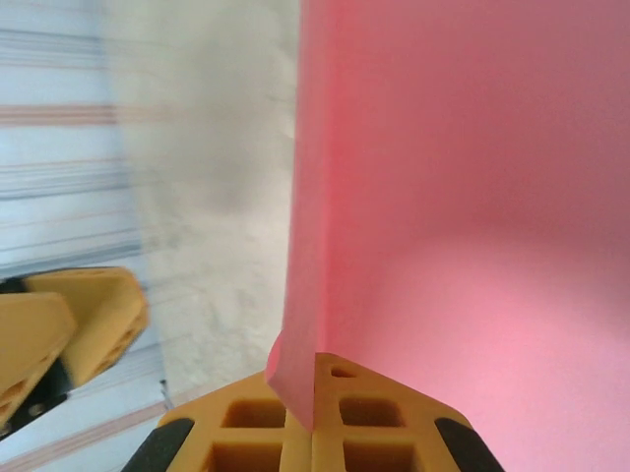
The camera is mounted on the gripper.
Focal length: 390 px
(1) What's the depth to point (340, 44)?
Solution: 14.9 cm
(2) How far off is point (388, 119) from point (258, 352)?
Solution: 20.5 cm
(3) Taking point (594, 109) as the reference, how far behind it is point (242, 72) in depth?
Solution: 13.6 cm
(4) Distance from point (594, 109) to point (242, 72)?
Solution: 18.3 cm
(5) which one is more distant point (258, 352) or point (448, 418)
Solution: Point (258, 352)
